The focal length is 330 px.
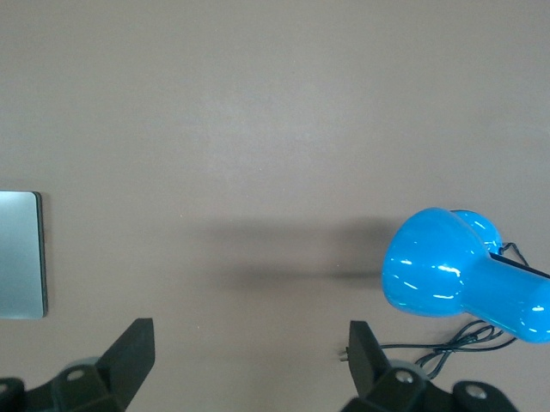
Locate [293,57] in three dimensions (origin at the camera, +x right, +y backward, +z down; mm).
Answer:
(25, -513, -233)

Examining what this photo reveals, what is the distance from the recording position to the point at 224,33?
50.9 centimetres

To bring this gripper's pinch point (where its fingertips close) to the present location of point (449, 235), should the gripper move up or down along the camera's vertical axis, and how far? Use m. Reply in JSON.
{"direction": "up", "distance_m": 0.034}

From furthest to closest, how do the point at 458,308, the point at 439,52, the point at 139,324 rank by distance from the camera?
1. the point at 439,52
2. the point at 458,308
3. the point at 139,324

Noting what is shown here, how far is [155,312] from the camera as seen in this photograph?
21.89 inches

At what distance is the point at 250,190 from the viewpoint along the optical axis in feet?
1.755

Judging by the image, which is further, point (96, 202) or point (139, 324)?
point (96, 202)

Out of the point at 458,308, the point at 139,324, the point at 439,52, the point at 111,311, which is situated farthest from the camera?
the point at 111,311

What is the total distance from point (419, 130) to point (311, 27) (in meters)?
0.233

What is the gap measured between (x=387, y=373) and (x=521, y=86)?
595 mm

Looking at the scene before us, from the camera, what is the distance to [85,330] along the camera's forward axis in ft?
1.829

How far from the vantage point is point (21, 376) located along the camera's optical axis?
565 millimetres

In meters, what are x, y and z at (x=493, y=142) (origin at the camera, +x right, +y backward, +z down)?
(0.348, -0.530, -0.104)

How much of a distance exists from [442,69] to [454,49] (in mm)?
35

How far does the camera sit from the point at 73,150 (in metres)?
0.526

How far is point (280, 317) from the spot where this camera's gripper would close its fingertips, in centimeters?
41.5

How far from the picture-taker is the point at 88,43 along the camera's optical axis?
50.9 cm

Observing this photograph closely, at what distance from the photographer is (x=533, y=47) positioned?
51.4cm

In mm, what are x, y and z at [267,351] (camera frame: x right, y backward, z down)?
(-16, -565, 246)

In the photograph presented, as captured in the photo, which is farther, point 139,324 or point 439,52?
point 439,52

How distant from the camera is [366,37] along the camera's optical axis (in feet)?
1.676

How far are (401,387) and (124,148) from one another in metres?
0.533

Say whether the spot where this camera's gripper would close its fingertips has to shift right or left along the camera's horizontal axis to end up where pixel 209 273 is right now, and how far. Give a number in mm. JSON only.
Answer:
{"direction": "left", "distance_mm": 101}

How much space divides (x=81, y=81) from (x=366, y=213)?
1.630ft

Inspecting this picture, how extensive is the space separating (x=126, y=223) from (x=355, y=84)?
1.404 ft

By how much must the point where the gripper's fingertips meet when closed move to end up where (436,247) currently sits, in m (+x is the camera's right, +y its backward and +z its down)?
(0.156, -0.138, -0.023)
